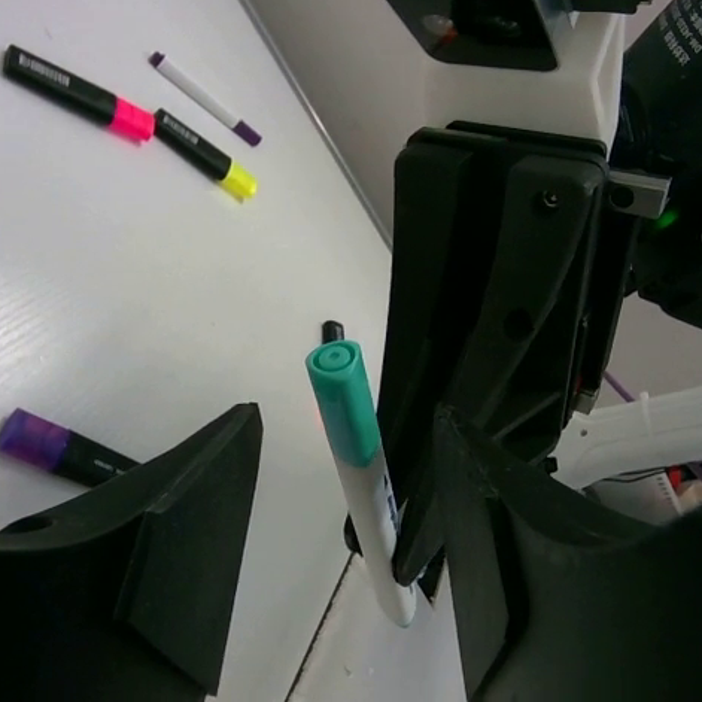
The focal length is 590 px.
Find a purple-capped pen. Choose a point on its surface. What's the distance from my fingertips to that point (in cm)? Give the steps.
Where the fingertips would meet: pixel (341, 417), depth ≈ 14.9 cm
Purple-capped pen: pixel (172, 72), depth ≈ 51.6 cm
Forward = object depth - fingertip depth = 51.6 - 14.9 = 36.7 cm
Right of the fingertips ≈ -16.8 cm
Down from the fingertips ≈ -26.1 cm
Distance = √(forward² + right² + down²) = √(36.7² + (-16.8)² + (-26.1)²) = 48.1 cm
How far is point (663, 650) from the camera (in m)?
0.041
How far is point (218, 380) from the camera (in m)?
0.464
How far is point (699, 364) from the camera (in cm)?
74.3
